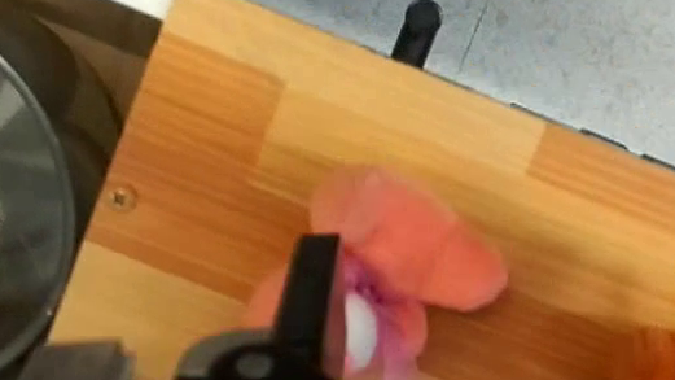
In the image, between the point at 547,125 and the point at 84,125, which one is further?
the point at 84,125

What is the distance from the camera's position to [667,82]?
81.1 cm

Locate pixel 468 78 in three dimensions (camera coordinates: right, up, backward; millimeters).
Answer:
(116, 98, -826)

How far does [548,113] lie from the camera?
32.37 inches

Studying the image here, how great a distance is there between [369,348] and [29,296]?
6.25 inches

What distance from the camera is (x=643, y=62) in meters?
0.811

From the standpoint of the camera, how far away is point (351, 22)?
0.830 m

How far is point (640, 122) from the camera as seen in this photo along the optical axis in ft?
2.675

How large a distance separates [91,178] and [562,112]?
22.90 inches

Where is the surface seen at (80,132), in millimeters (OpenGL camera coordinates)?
(-82, 19, -318)

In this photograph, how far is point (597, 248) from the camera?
0.870 ft

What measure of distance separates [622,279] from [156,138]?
0.452 ft

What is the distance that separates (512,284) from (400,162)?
0.155ft

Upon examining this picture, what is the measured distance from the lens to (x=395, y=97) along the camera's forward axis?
0.872 ft

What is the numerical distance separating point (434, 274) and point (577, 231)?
0.049 meters

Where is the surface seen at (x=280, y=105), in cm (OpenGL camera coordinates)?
(-1.5, 2.4, -26.9)

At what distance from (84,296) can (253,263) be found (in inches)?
1.90

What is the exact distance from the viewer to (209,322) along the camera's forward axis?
27.6 cm

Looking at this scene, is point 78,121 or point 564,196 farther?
point 78,121

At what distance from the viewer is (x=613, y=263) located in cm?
26.5
